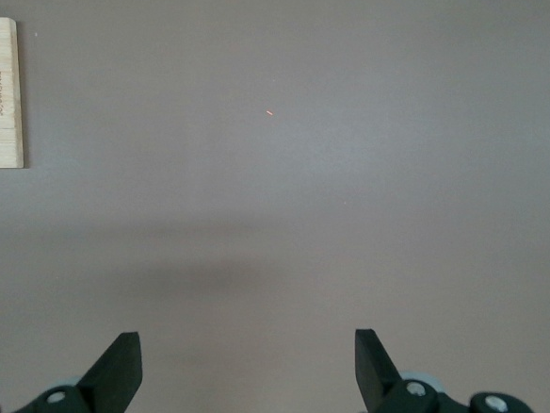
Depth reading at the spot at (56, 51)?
58.7cm
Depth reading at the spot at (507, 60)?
59.3cm
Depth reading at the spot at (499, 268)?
62.0cm
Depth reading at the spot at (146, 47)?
58.8cm
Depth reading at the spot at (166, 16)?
58.4cm
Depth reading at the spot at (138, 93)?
59.3cm
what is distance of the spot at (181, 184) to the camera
60.5cm
